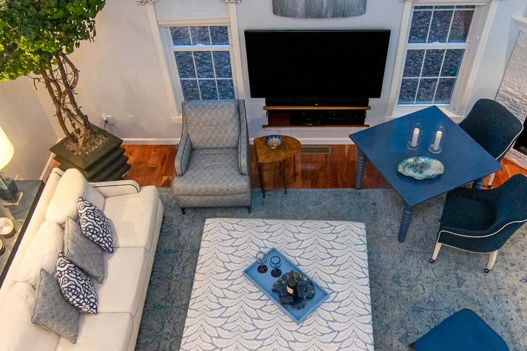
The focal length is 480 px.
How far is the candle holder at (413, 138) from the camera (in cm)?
453.1
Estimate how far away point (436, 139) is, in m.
4.48
